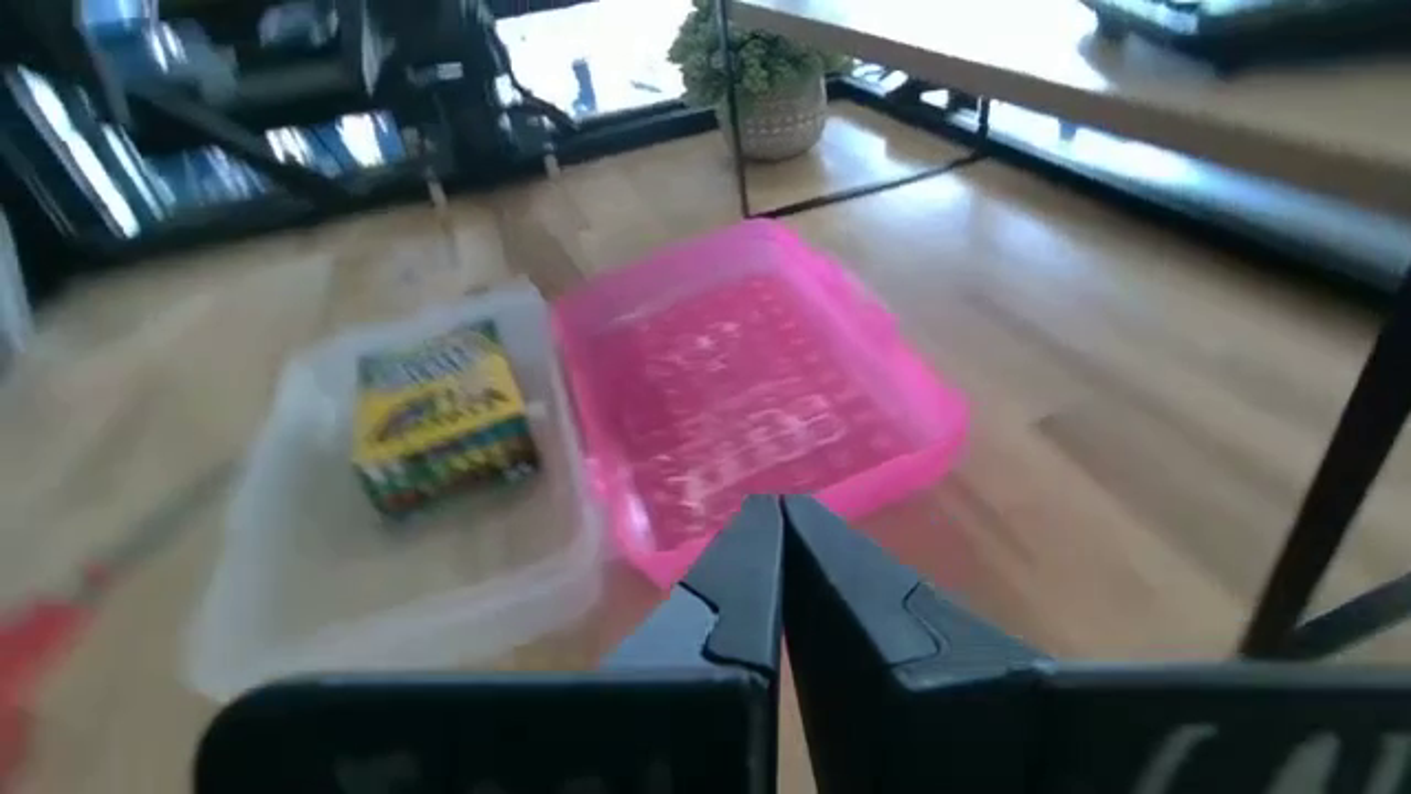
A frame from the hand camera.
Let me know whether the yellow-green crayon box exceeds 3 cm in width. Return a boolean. True
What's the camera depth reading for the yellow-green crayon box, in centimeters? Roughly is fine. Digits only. 30
